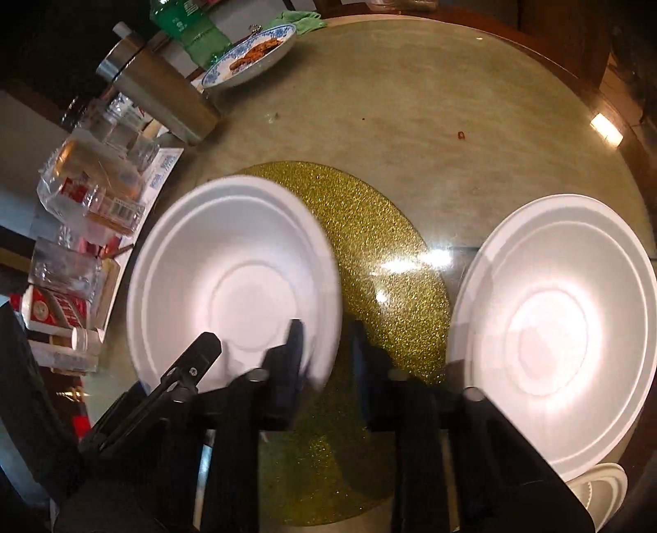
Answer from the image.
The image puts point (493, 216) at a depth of 0.149 m.
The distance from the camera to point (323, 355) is 0.096 m.
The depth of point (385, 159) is 0.190 m.
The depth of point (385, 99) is 0.206 m.
